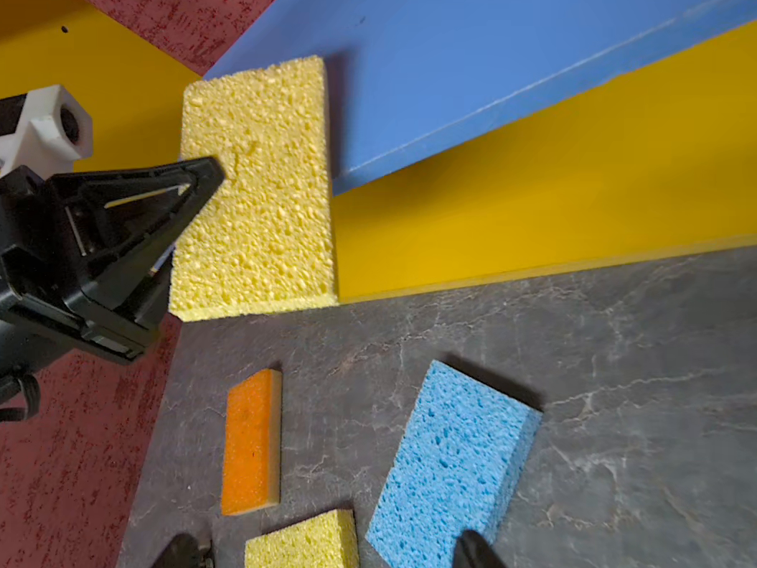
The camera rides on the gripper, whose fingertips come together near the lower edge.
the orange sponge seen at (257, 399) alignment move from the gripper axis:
59 mm left, 209 mm down
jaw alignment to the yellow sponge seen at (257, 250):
28 mm left, 5 mm up
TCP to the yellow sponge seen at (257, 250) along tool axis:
138 mm
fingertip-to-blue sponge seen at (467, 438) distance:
213 mm
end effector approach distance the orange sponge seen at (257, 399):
309 mm
